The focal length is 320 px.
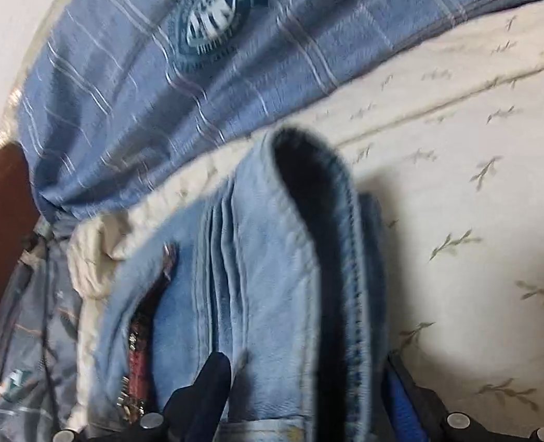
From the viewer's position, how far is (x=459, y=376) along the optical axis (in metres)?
0.10

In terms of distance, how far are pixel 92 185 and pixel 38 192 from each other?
0.619ft

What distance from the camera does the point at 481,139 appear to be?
0.16m

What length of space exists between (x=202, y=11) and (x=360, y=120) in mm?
261

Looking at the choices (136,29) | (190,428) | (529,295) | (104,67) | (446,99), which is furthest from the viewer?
(104,67)

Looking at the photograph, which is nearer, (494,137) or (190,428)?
(190,428)

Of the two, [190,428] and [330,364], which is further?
[330,364]

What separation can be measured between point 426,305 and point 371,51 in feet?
0.88

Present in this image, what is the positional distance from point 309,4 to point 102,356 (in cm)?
37.3

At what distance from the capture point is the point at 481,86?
7.28 inches

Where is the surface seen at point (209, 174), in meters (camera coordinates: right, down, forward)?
(-0.084, -0.063, 0.420)

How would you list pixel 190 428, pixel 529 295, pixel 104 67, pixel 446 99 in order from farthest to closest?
pixel 104 67
pixel 446 99
pixel 529 295
pixel 190 428

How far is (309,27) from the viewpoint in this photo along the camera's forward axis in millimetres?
305

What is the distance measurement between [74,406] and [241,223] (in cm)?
40.7

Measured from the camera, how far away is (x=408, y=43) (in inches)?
10.40

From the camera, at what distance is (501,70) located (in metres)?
0.18

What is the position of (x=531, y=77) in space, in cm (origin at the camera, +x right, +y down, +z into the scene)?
(17.9, -11.5, 15.5)

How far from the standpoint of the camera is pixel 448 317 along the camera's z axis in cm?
12.1

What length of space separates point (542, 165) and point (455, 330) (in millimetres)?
103

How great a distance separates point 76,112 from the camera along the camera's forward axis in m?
0.48

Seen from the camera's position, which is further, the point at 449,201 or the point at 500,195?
the point at 449,201

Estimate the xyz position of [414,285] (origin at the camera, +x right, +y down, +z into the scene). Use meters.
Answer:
(0.069, 0.030, 0.142)

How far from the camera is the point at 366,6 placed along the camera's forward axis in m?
0.28
